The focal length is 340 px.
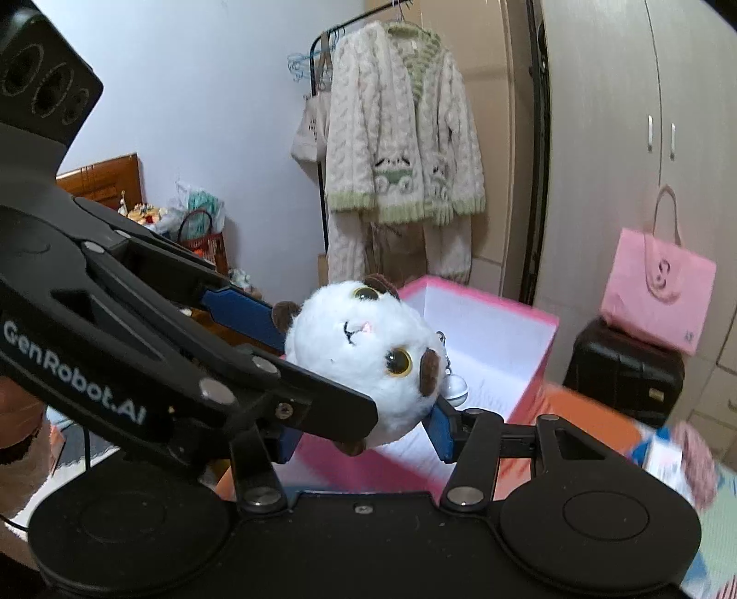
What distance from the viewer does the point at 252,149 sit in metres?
1.214

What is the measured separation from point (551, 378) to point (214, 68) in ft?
5.557

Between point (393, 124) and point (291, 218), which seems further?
point (291, 218)

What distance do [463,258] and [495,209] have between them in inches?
8.88

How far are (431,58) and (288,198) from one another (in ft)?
2.749

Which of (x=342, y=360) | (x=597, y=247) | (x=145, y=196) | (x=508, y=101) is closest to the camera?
(x=342, y=360)

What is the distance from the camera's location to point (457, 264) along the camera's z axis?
4.081 ft

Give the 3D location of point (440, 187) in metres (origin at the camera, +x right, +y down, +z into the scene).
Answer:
(0.248, -0.424, 1.021)

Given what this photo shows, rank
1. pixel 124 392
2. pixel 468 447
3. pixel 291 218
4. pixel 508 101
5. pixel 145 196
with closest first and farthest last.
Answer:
pixel 124 392 < pixel 468 447 < pixel 508 101 < pixel 145 196 < pixel 291 218

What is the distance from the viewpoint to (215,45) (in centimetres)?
90.4

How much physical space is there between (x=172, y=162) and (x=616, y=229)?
1489 millimetres

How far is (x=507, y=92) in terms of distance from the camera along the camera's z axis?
2.911 feet

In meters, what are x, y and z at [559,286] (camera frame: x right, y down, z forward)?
(0.618, -0.107, 0.948)

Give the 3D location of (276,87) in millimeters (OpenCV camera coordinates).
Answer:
(-352, -954, 1141)

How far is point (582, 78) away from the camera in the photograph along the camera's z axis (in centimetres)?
63.2

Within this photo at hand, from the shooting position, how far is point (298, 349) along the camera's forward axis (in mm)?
117

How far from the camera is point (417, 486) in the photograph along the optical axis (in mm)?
215

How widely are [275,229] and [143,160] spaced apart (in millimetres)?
646

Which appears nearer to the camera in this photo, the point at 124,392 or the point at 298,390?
the point at 124,392

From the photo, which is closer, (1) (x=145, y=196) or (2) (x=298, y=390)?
(2) (x=298, y=390)

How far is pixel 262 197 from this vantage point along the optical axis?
4.348 feet

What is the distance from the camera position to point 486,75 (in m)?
0.905

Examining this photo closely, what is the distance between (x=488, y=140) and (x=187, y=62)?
114.8 cm
